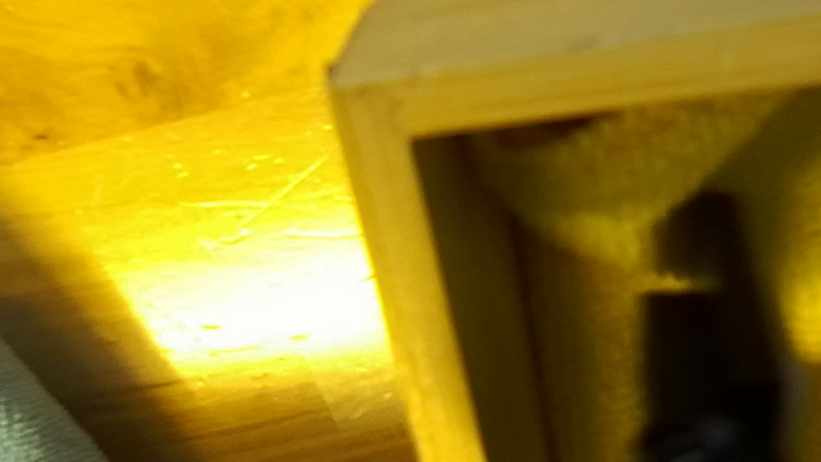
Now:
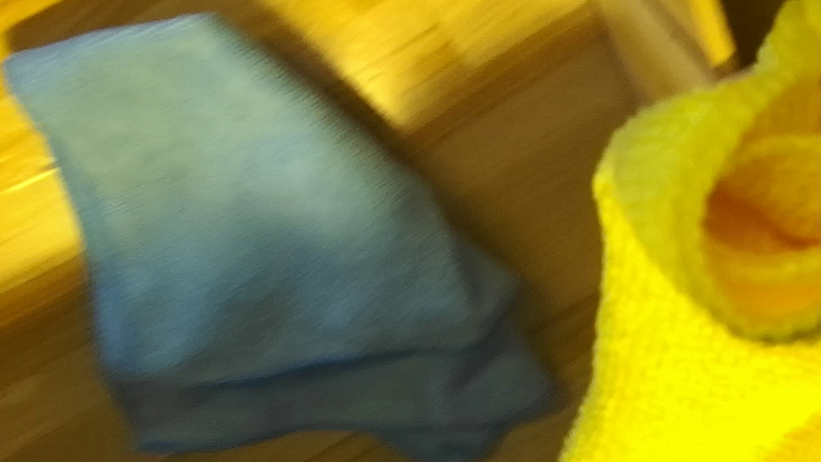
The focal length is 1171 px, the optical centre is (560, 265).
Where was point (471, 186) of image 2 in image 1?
out of view
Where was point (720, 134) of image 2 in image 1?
moved
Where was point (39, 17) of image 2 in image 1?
out of view
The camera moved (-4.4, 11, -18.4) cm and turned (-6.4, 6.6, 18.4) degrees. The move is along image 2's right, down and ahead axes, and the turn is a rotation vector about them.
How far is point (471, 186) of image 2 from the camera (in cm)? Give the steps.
Same point in image 1: out of view, so can't triangulate
Estimated depth ~ 51.3 cm
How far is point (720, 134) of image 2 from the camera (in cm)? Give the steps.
Same point in image 1: it moved, so can't triangulate
Estimated depth ~ 13.3 cm
